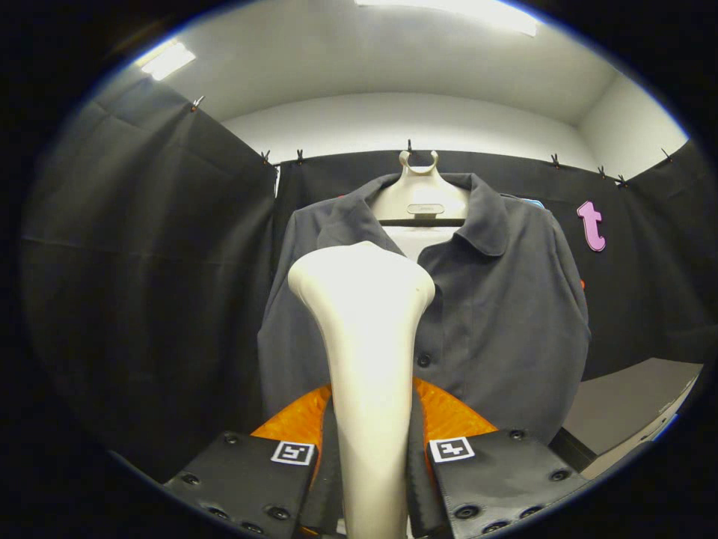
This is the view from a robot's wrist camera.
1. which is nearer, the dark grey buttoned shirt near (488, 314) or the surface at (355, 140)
The dark grey buttoned shirt near (488, 314).
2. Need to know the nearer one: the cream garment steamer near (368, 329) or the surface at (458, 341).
The cream garment steamer near (368, 329).
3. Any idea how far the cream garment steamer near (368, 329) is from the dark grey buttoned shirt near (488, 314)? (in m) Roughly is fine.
0.21 meters.
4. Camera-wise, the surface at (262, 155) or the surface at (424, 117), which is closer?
The surface at (262, 155).
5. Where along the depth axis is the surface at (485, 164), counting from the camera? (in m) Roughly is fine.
1.07 meters.
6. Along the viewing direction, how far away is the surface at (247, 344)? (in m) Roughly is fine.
0.91 meters.
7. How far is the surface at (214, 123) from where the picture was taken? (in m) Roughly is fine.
0.75 meters.
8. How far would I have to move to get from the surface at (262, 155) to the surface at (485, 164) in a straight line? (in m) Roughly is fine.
1.26 meters.
